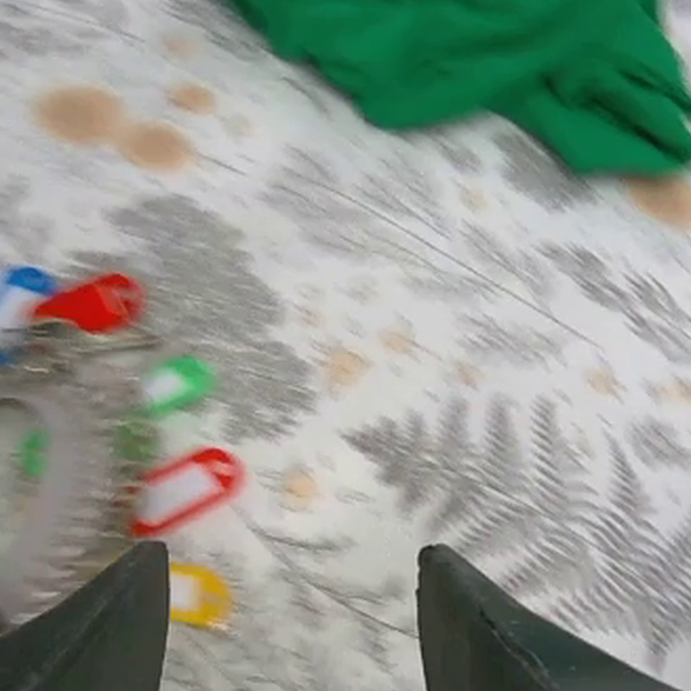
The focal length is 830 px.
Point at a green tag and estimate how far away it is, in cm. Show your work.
Location: (184, 380)
Endpoints: (144, 399), (210, 366)
Size in the image = √((210 - 144)² + (399 - 366)²) = 74 px
Actual size ≈ 2.9 cm
Depth = focal length · actual size / size in the image = 830 · 2.9 / 74 = 32.5 cm
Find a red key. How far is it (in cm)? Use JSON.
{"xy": [108, 304], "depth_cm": 32.7}
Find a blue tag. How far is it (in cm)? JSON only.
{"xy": [20, 289], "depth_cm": 33.1}
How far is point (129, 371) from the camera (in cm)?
31.9
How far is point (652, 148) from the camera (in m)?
0.39
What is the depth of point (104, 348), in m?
0.32
